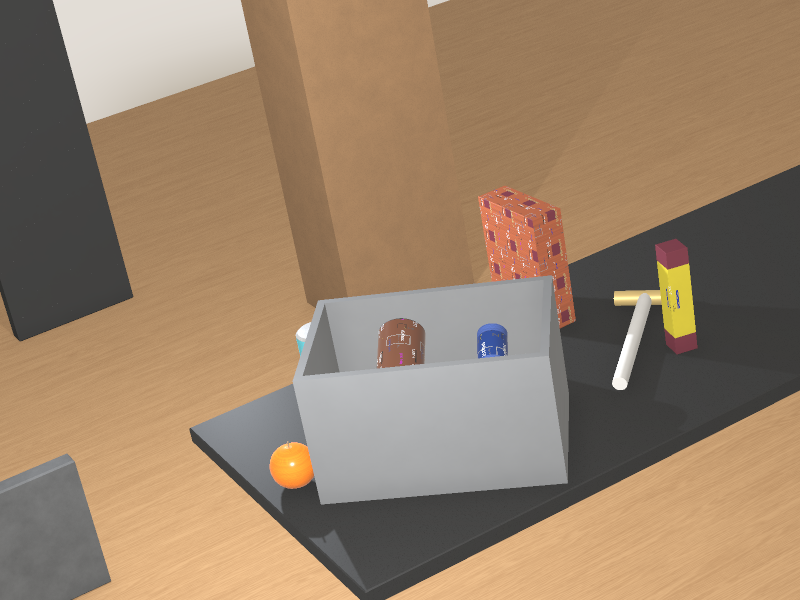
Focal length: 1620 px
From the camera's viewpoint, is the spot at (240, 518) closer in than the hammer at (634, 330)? no
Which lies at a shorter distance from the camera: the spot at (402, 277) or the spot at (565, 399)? the spot at (565, 399)
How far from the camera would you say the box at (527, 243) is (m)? 2.80 m
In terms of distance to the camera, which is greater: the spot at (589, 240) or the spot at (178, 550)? the spot at (589, 240)
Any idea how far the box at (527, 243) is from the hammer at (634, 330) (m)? 0.24 m
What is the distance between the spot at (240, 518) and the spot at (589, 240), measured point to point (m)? 1.61 m
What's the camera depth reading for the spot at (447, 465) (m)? 2.43 m
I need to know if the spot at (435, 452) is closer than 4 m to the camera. yes
